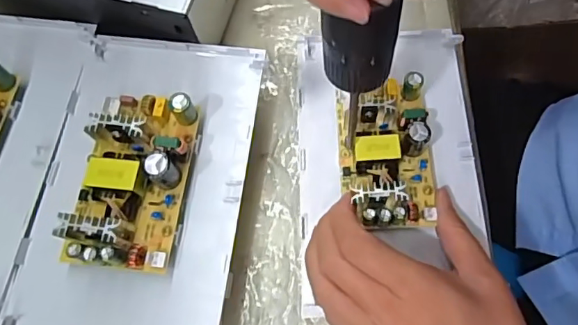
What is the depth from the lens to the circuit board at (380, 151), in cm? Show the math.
Opposite edges: (391, 76), (402, 229)
True size parallel to the image plane ≈ 10.0 cm
Apparent size = √((402 - 391)² + (229 - 76)²) = 153 px
Focal length ≈ 500 px
Distance from the camera = focal length · true size / apparent size = 500 · 10.0 / 153 = 32.7 cm
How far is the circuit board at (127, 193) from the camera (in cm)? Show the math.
Opposite edges: (148, 94), (111, 267)
True size parallel to the image plane ≈ 10.1 cm
Apparent size = √((148 - 111)² + (267 - 94)²) = 177 px
Distance from the camera = focal length · true size / apparent size = 500 · 10.1 / 177 = 28.5 cm
